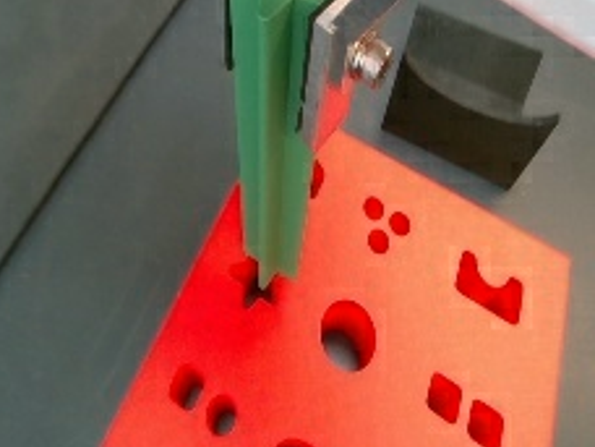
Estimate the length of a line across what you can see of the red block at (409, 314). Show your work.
Physical span ≈ 26.0 cm
Endpoints: (170, 314), (564, 314)
Apparent span = 564 - 170 = 394 px
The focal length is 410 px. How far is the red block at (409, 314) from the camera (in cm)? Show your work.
Depth = focal length · physical span / apparent span = 410 · 26.0 / 394 = 27.1 cm
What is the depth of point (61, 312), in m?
0.325
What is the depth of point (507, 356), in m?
0.256
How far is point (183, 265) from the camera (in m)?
0.339
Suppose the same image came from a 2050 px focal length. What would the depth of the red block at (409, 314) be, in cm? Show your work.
Depth = focal length · physical span / apparent span = 2050 · 26.0 / 394 = 135.3 cm
